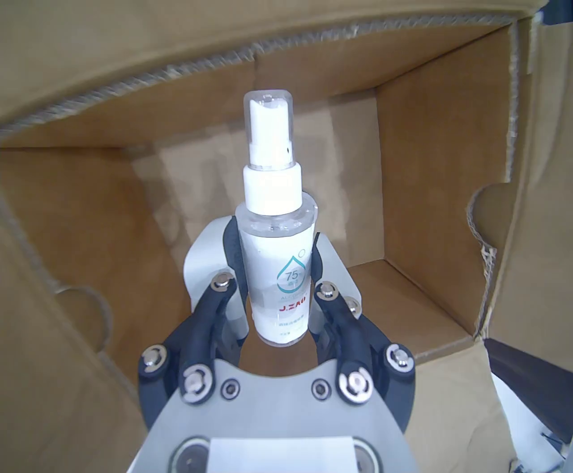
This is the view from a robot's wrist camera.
Question: Tell me how far into the scene the point at [385, 366] sits, measured from the camera. [millimeters]
Answer: Approximately 69 millimeters.

Question: Please compute the straight-line distance between the small spray bottle located at [271, 214] and the point at [241, 66]. [millimeters]
Answer: Approximately 72 millimeters.

Question: I want to know how far the point at [342, 142] is from the point at [135, 75]. [millimeters]
Answer: Approximately 219 millimeters.

Question: Of the point at [135, 75] and the point at [342, 142], which lies nearer to the camera?
Answer: The point at [135, 75].

Question: I want to know how far the point at [280, 211] is from the point at [385, 366]. [millimeters]
Answer: Approximately 73 millimeters.

Question: I'm wondering how far the point at [464, 231] is from the point at [318, 186]. [millimeters]
Answer: Approximately 155 millimeters.

Question: Quick one: the small spray bottle located at [271, 214] or the point at [318, 186], which is farther out from the camera?
Answer: The point at [318, 186].

